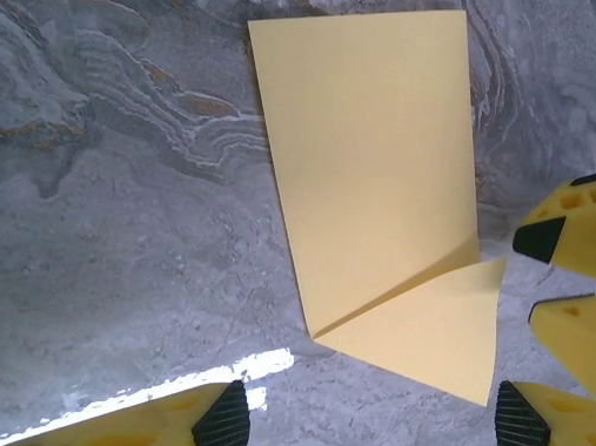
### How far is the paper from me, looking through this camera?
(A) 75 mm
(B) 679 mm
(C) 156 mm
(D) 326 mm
C

